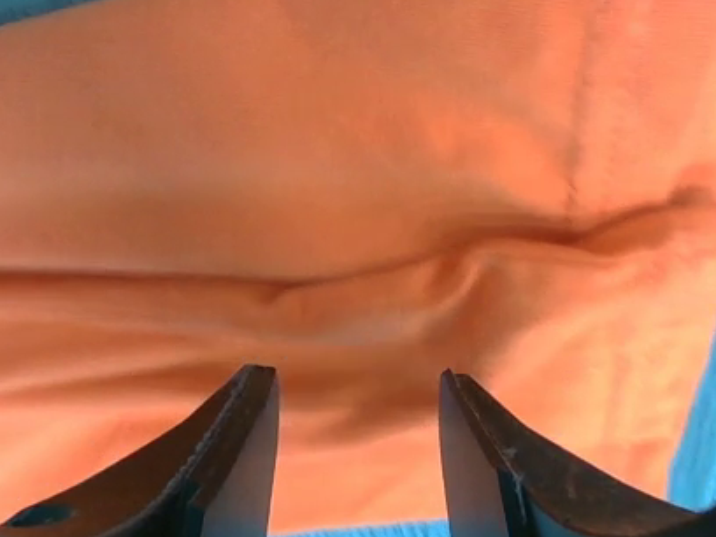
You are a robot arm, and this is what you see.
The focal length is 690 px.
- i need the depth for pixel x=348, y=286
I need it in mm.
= 142
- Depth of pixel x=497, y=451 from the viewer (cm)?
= 9.2
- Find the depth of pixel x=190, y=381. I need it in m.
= 0.169
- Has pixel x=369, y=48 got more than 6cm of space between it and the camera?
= yes
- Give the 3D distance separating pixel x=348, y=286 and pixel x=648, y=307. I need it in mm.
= 59
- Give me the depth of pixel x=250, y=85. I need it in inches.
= 4.6
